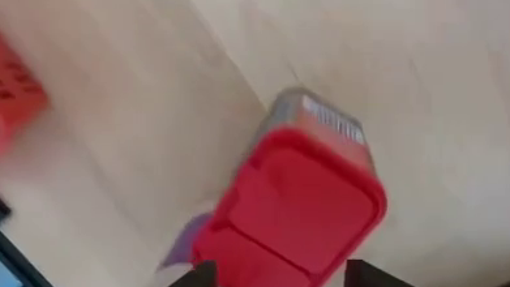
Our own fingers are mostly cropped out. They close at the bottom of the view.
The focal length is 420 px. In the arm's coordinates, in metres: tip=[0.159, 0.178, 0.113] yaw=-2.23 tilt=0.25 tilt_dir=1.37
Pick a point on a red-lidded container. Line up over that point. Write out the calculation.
Red-lidded container: at (296, 215)
Going straight down, the gripper lands at: (295, 214)
Gap right in the picture ≈ 0.000 m
Gap up in the picture ≈ 0.000 m
Picture right, in the arm's axes = (cos(yaw), sin(yaw)) = (cos(-2.23), sin(-2.23)) = (-0.612, -0.790)
Picture up, in the arm's axes = (-sin(yaw), cos(yaw)) = (0.790, -0.612)
Move = gap right × picture right + gap up × picture up = 0.000 × (-0.612, -0.790) + 0.000 × (0.790, -0.612) = (0.000, 0.000) m
Goal = tip + move = (0.159, 0.178) + (0.000, 0.000) = (0.159, 0.178) m
Distance to move = √(0.000² + 0.000²) = 0.000 m
Lined up before the move (within 0.02 m)? 0.000 < 0.02, so yes
